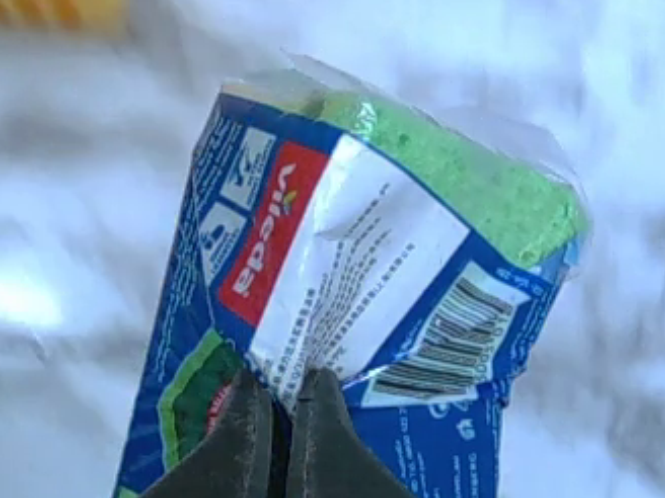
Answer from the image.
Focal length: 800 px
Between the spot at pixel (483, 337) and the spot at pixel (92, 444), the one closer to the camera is the spot at pixel (483, 337).
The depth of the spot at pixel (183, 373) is 15.6 cm.
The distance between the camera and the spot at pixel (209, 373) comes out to 14.9 cm.
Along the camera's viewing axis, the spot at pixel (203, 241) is 15.8 cm out.
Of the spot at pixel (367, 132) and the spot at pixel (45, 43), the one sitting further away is the spot at pixel (45, 43).
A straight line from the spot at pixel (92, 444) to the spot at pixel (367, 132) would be 26.3 cm long.
